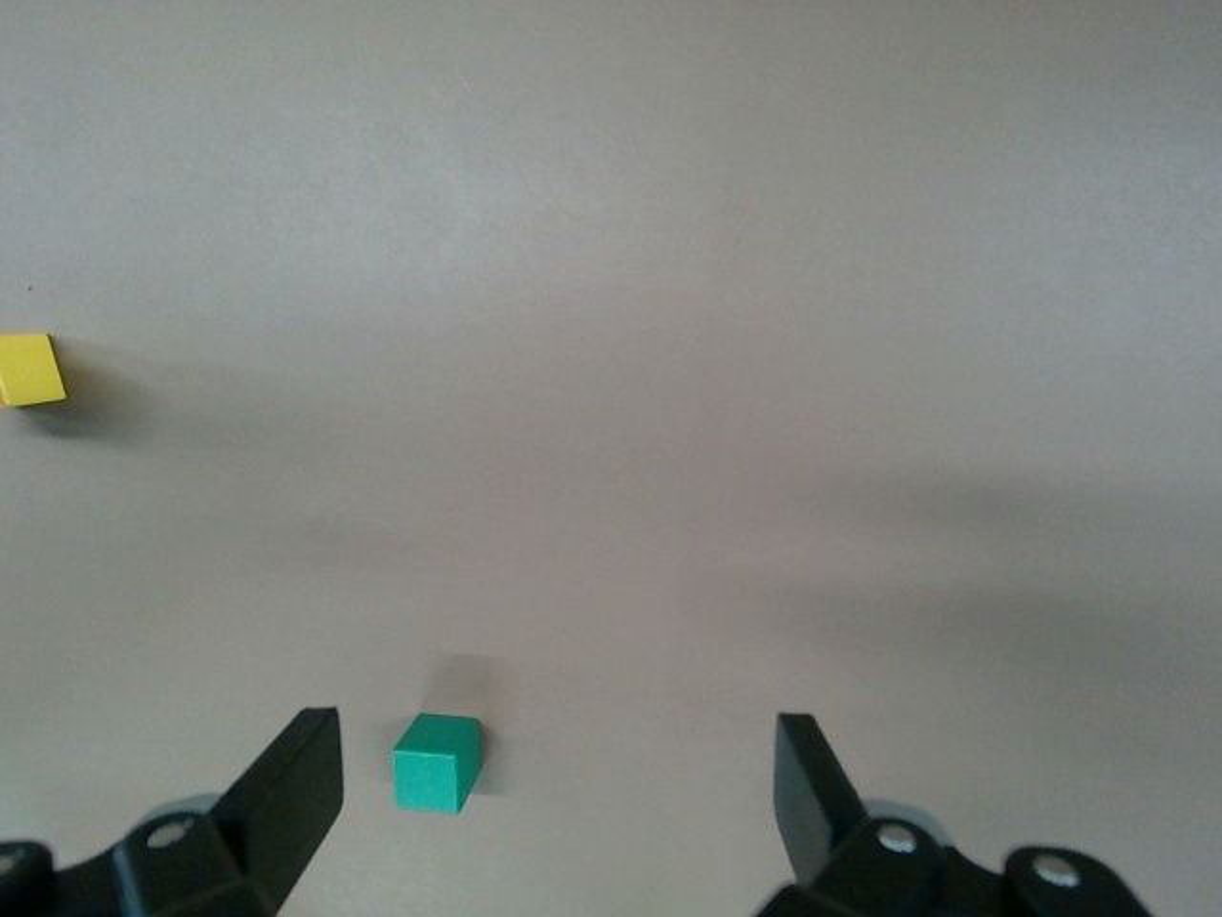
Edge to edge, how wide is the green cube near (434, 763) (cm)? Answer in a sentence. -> The span of the green cube near (434, 763) from edge to edge is 6.9 cm.
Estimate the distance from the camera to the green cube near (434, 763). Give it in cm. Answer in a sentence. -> The camera sees the green cube near (434, 763) at a depth of 52.5 cm.
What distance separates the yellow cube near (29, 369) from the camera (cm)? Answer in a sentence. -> The yellow cube near (29, 369) appears at a camera distance of 52.7 cm.
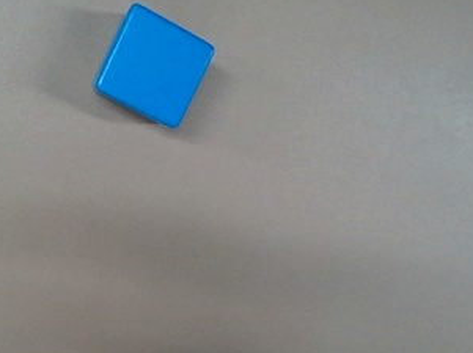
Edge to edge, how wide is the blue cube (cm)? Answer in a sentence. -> The span of the blue cube from edge to edge is 5.0 cm.
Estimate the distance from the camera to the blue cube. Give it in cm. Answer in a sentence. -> The camera sees the blue cube at a depth of 32.1 cm.
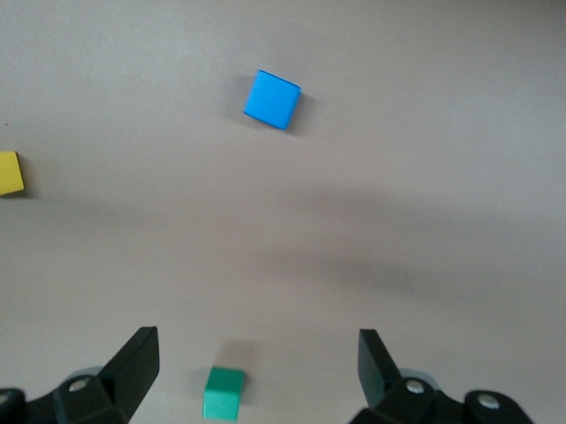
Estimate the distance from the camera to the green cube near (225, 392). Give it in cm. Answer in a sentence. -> The camera sees the green cube near (225, 392) at a depth of 47.2 cm.
